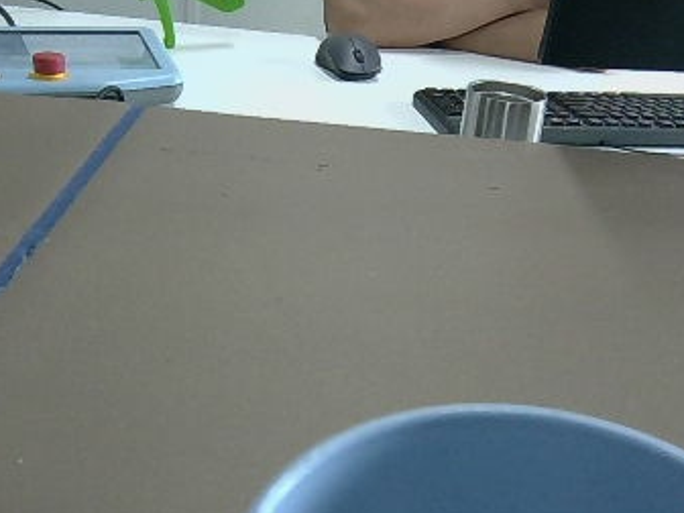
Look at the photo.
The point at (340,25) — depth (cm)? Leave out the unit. 125.8
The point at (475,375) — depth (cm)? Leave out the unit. 36.1
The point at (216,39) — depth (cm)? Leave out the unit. 122.6
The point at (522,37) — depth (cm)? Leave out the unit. 125.8
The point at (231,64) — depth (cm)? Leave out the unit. 113.0
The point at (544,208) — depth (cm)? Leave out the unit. 52.4
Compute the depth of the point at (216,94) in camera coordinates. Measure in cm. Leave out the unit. 100.6
